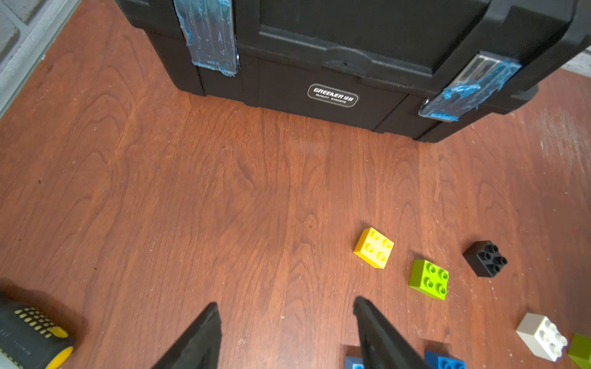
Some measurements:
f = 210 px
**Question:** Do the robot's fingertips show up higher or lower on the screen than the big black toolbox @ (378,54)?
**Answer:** lower

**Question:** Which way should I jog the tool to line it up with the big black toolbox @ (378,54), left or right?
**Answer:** right

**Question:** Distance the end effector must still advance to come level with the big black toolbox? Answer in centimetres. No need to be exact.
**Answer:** around 16 cm

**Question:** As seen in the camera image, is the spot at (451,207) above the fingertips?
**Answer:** yes

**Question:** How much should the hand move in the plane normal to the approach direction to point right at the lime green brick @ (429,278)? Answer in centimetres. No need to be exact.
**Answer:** right by 16 cm, down by 11 cm

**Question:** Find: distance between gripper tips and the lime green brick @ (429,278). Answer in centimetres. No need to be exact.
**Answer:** around 22 cm

